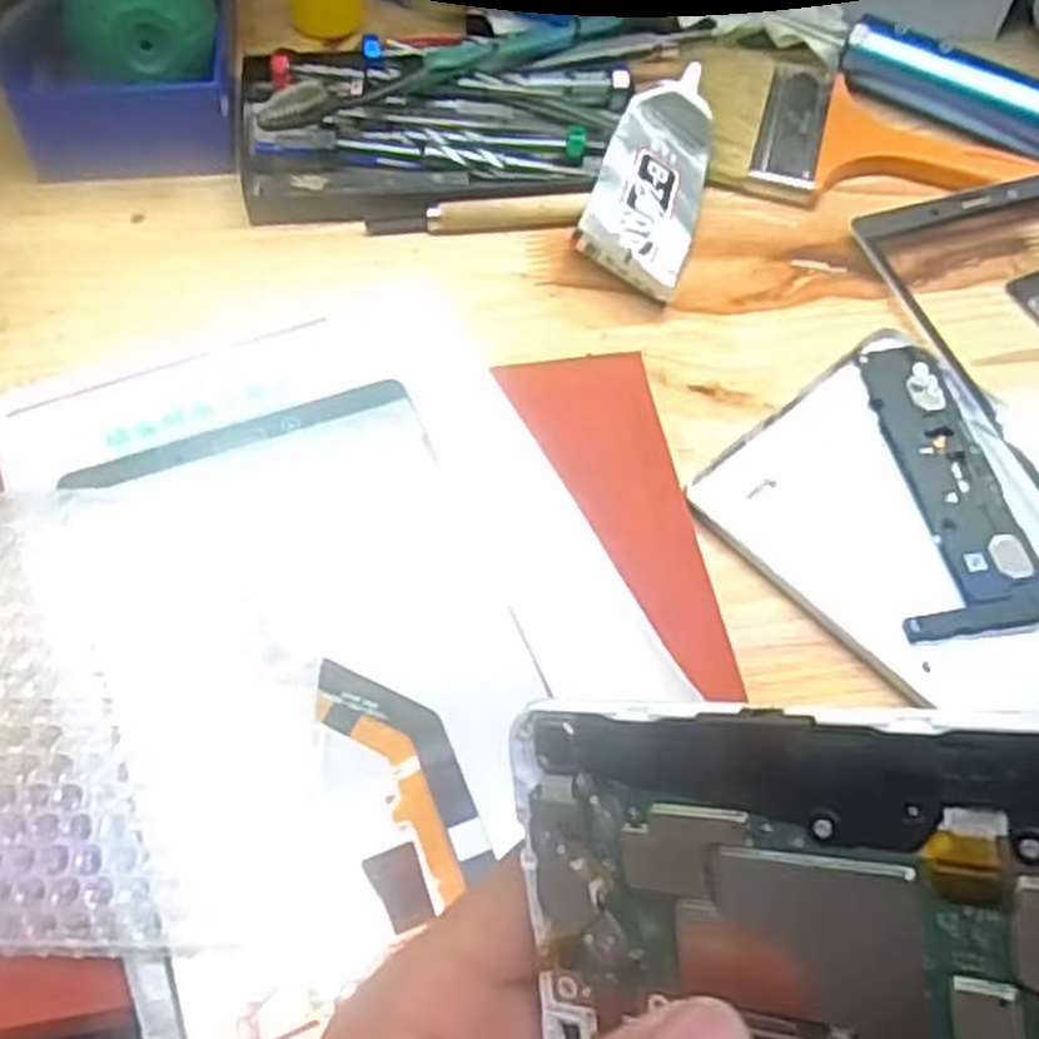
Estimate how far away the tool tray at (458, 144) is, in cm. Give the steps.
Endpoints: (239, 132), (611, 132)
Physical span: about 15.6 cm
Span in the image = 611 - 239 = 372 px
Focal length: about 1000 px
Distance = focal length * physical span / span in the image = 1000 * 15.6 / 372 = 41.9 cm
